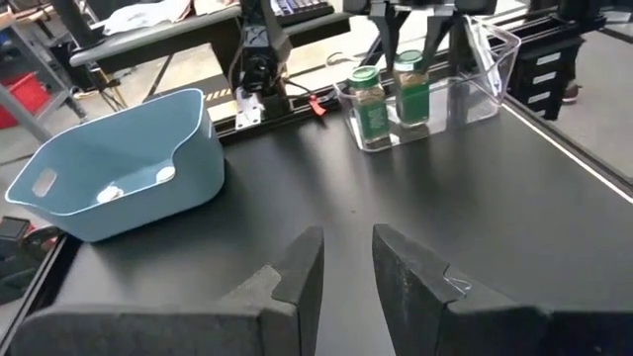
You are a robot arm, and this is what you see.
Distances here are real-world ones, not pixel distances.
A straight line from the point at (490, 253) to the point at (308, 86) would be four hundred eighty-nine millimetres long.
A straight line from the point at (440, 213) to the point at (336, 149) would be one hundred ninety-eight millimetres long.
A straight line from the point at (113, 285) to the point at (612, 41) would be two thousand nine hundred eighteen millimetres long.
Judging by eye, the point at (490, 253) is three hundred thirty millimetres from the camera.
